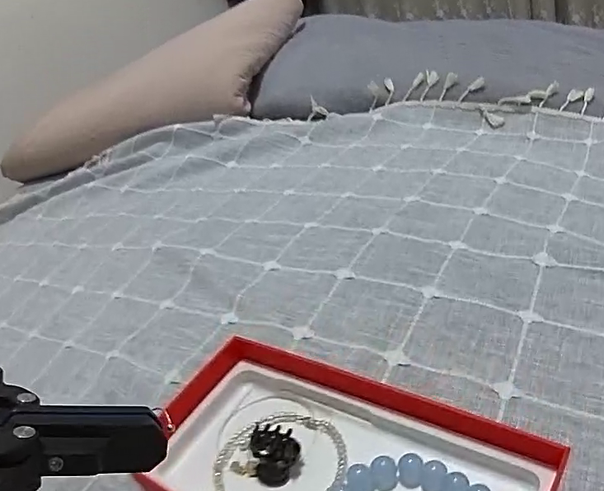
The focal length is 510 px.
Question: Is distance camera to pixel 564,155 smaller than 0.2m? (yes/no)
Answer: no

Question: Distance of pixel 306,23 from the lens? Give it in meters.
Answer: 1.069

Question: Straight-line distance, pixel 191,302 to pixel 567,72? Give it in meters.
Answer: 0.587

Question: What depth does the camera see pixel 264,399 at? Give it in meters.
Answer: 0.250

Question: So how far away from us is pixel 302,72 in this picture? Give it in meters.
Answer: 0.850

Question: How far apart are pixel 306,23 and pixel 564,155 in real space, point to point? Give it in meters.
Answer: 0.724

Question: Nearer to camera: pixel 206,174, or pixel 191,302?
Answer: pixel 191,302

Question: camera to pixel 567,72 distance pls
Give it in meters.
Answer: 0.625

